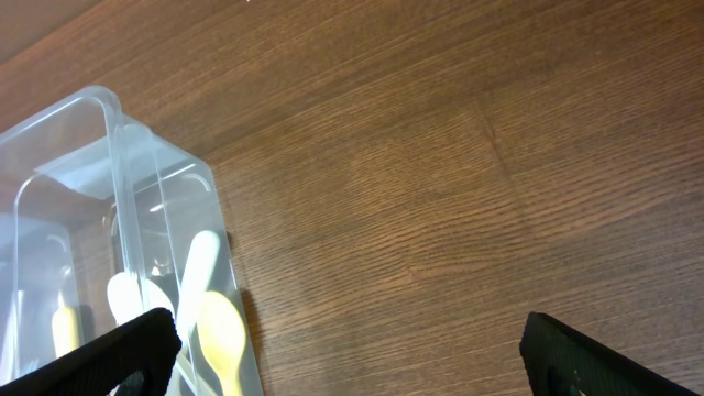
### How far is the fingertip position from the pale yellow utensil at 221,325, in cm? Roughly is fine.
17 centimetres

